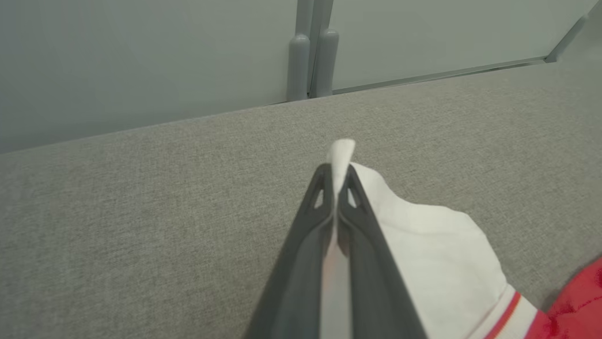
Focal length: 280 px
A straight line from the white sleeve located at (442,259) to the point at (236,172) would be 12.6 centimeters long.
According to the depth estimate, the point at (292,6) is 41.4 centimeters from the camera.
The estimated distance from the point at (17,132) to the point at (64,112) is 7.0 centimeters.
